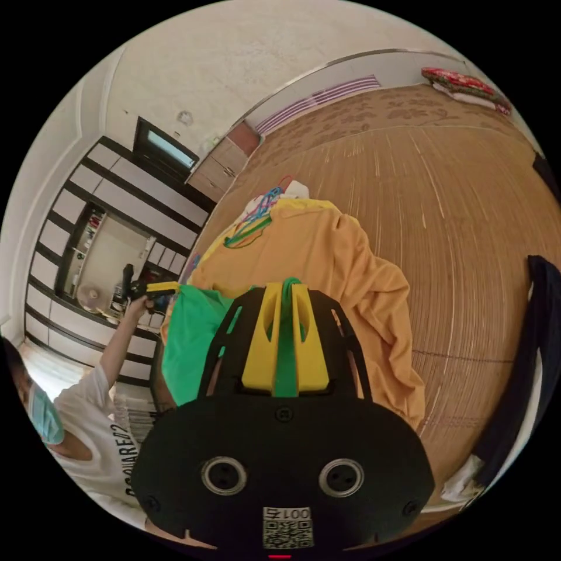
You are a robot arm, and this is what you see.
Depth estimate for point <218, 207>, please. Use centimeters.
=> 104.0 centimeters.
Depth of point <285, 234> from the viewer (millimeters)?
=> 346 millimeters.
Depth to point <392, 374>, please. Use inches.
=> 6.6 inches.
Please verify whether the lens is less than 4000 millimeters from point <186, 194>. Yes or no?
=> Yes.
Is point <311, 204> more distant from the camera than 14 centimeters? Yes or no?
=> Yes.
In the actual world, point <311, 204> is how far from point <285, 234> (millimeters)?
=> 95 millimeters.
